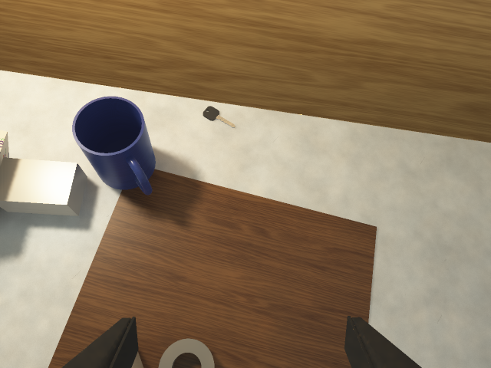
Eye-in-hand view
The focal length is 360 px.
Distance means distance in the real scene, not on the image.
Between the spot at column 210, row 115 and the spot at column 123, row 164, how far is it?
6.7 in
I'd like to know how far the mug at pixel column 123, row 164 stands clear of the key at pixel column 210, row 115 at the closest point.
3.7 in
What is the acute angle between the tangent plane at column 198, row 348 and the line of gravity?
90°
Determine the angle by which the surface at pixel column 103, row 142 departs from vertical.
0°
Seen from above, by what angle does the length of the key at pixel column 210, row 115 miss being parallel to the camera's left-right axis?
32°
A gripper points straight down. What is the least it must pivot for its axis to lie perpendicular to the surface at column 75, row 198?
90°
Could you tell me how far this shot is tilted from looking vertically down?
24°
